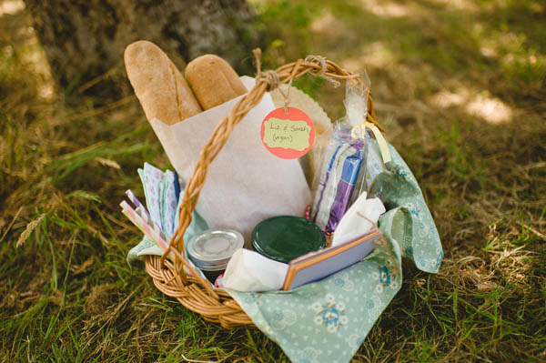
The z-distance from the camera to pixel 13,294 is 67.8 centimeters.
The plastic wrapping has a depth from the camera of 61.6 centimeters.
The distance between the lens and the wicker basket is 51.2 centimeters.
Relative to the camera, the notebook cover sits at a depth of 49.8 centimeters.
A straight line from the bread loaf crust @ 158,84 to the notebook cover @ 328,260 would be 32.2 centimeters long.
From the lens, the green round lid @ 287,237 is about 61.0 centimeters away.
